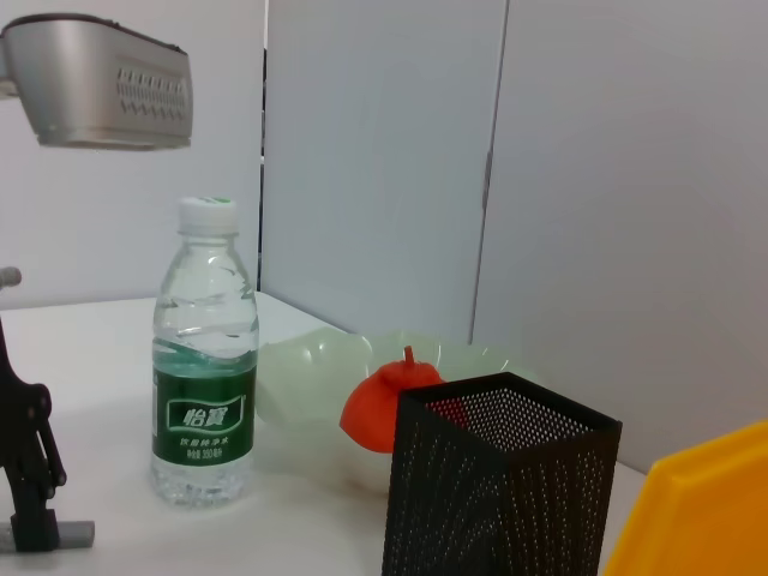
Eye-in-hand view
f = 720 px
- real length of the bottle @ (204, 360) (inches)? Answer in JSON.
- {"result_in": 7.0}
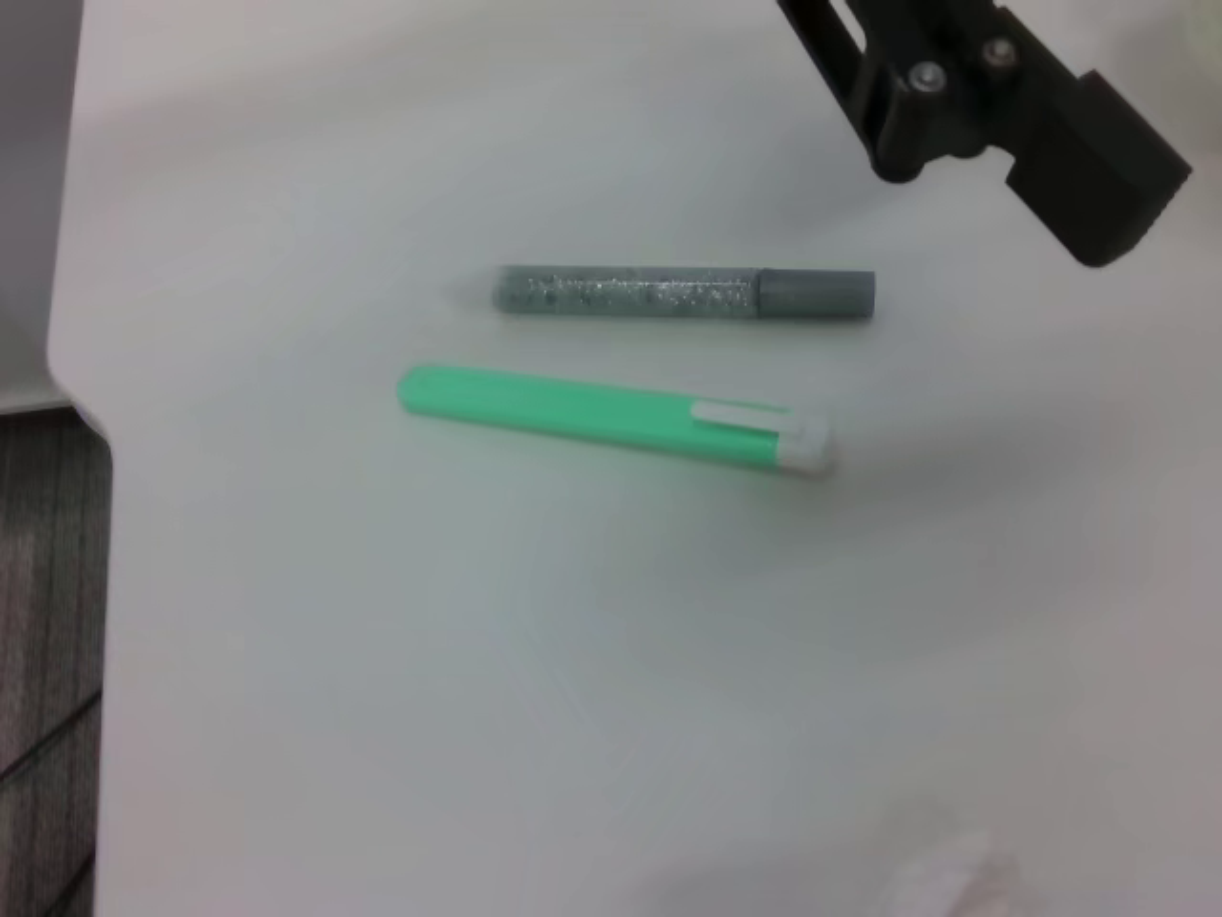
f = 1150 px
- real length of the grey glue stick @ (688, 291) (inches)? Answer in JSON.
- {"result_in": 4.5}
